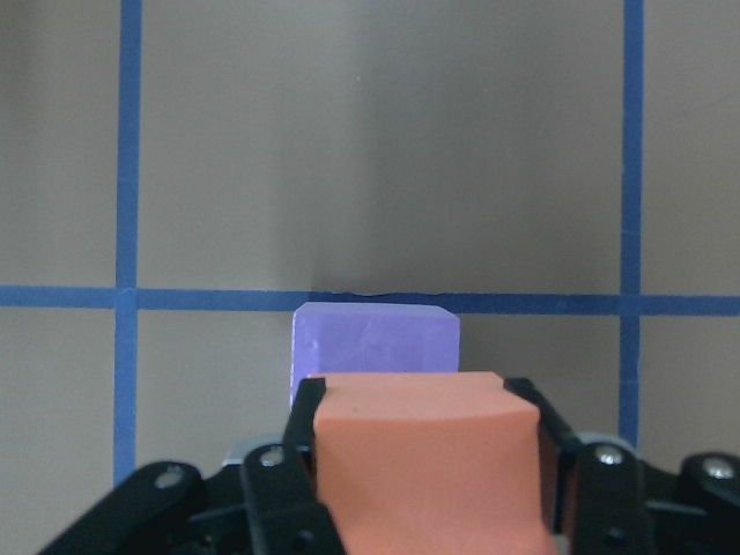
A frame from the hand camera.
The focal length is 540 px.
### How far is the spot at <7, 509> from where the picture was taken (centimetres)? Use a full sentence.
The distance from the camera to the spot at <7, 509> is 25.4 centimetres.

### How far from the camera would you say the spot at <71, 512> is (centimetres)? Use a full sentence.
From the lens, the spot at <71, 512> is about 25.5 centimetres away.

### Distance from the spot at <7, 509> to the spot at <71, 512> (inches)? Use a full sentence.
Taking depth into account, the spot at <71, 512> and the spot at <7, 509> are 1.2 inches apart.

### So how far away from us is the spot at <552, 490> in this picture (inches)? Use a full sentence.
Along the camera's viewing axis, the spot at <552, 490> is 4.7 inches out.

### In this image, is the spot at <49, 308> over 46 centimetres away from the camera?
nope

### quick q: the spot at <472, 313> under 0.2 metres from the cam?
nope

